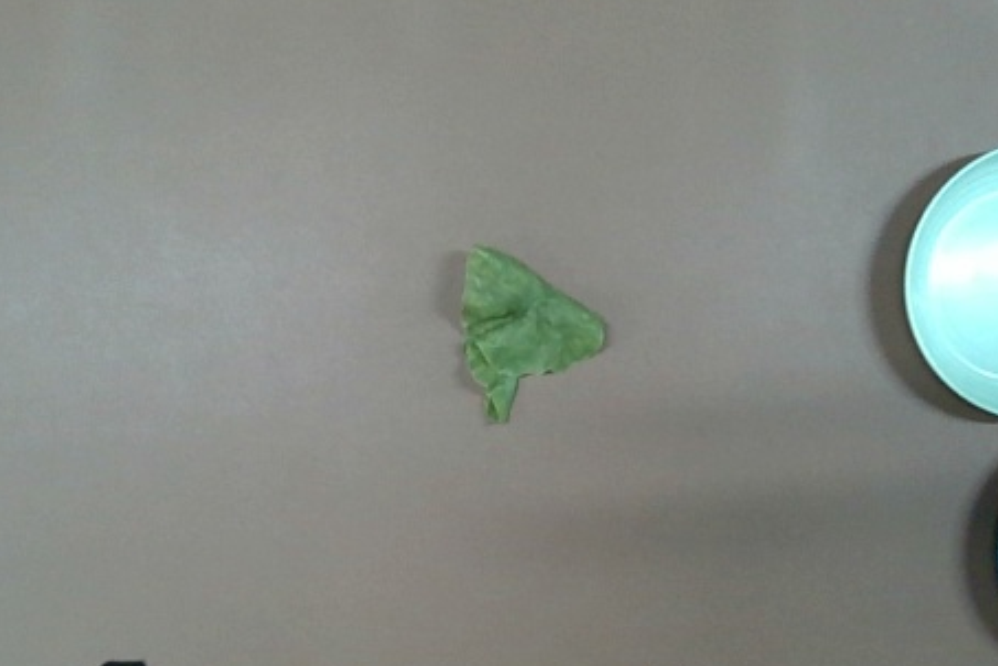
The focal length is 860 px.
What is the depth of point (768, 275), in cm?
62.0
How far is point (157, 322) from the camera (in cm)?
61.7
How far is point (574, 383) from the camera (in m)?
0.623
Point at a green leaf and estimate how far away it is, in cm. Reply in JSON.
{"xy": [524, 330], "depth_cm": 60.4}
